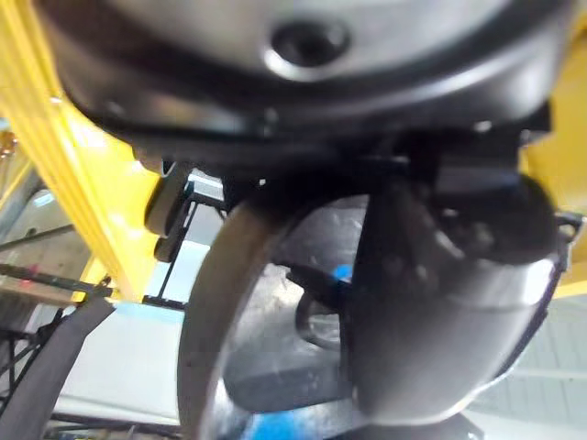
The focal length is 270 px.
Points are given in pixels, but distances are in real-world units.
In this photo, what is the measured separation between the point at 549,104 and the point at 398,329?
45mm

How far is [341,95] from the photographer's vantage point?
0.143 ft

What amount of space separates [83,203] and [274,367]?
1.132 ft

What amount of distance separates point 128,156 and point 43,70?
0.22 meters

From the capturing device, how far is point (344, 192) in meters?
0.07

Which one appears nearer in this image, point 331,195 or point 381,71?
point 381,71

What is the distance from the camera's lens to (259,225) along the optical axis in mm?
80

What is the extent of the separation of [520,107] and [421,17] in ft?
0.06

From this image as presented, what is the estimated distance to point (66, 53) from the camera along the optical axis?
0.150 feet

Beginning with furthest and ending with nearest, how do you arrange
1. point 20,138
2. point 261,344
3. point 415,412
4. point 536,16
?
1. point 20,138
2. point 261,344
3. point 415,412
4. point 536,16

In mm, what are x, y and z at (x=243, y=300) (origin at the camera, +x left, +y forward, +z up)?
(17, 74, -18)

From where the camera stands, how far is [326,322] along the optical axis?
10.1cm

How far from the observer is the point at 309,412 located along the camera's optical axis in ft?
0.33

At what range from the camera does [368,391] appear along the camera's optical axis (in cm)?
6.6

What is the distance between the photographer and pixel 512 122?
0.04 metres

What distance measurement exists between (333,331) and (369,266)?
0.05m

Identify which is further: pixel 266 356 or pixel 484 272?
pixel 266 356

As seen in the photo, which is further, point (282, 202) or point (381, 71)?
point (282, 202)

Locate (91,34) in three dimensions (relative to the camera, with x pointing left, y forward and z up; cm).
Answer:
(3.2, 4.0, 3.0)

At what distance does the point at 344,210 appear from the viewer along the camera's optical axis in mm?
88

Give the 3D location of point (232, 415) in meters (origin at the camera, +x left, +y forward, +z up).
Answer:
(0.026, 0.095, -0.062)

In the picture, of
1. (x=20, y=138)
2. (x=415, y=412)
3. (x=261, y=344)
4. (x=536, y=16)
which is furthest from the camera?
(x=20, y=138)

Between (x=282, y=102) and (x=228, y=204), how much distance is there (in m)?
0.07
